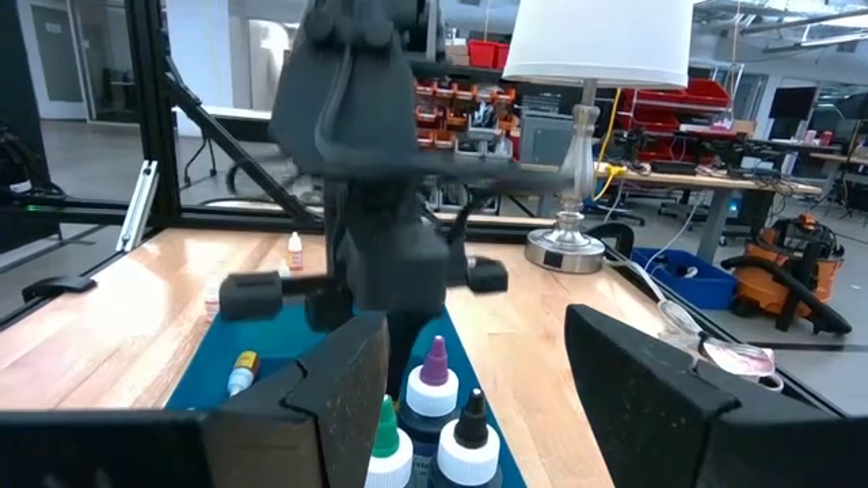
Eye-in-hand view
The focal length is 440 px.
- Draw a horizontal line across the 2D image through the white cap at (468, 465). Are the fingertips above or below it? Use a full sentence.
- The fingertips appear above the white cap at (468, 465) in the 2D image.
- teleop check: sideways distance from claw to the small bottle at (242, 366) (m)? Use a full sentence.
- The off-center distance of the small bottle at (242, 366) from the gripper centerline is 0.168 m left.
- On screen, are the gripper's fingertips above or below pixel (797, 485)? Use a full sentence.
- The gripper's fingertips appear above pixel (797, 485) in the shot.
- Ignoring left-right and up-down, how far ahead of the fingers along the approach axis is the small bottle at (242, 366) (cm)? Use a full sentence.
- Looking down the gripper's axis, the fingertips are behind the small bottle at (242, 366) by 20.4 cm.
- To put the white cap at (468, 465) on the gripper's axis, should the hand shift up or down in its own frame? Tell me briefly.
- Move down.
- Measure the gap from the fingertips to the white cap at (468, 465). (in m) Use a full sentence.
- The gap between the jaw tips and the white cap at (468, 465) is about 0.111 m.
